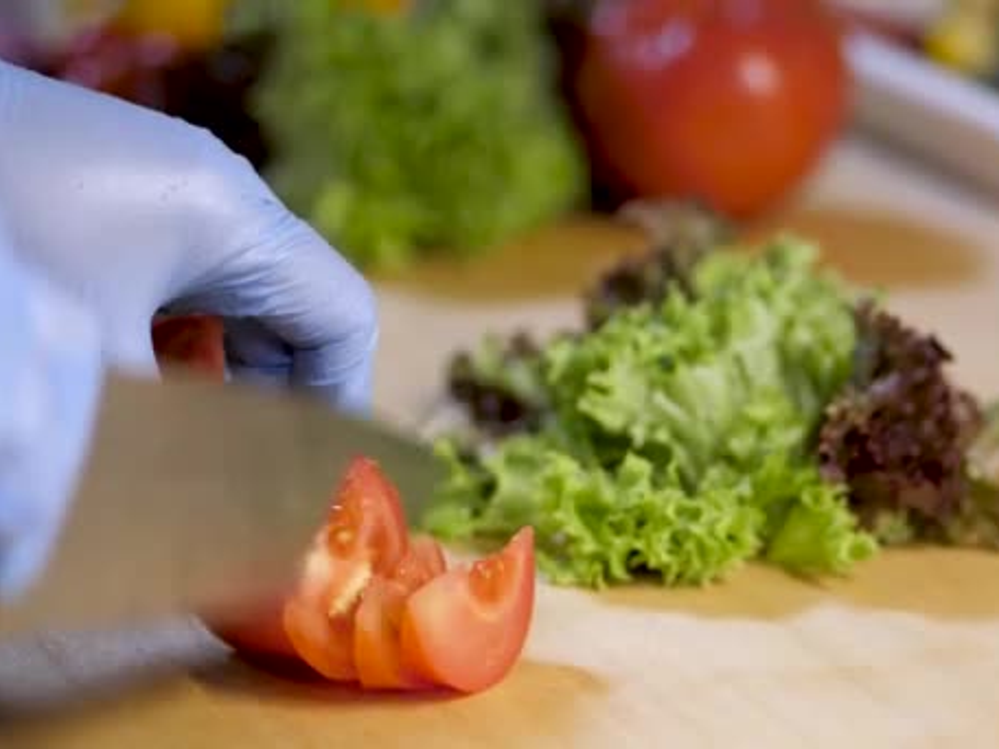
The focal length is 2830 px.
Looking at this photo, what's the depth of the green vegetable near column 735, row 432?
Answer: About 73.5cm.
How far away does the tomato wedge near column 345, row 570 sit from the point where this was shot?
Answer: Around 65.2cm.
